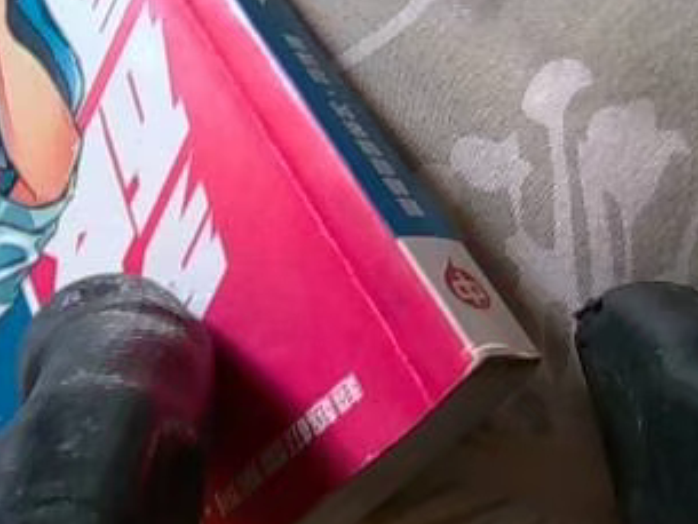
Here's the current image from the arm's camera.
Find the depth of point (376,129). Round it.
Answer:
about 4 inches
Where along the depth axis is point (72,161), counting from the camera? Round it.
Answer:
about 5 inches
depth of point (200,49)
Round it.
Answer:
about 5 inches
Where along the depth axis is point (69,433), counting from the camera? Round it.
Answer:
about 3 inches
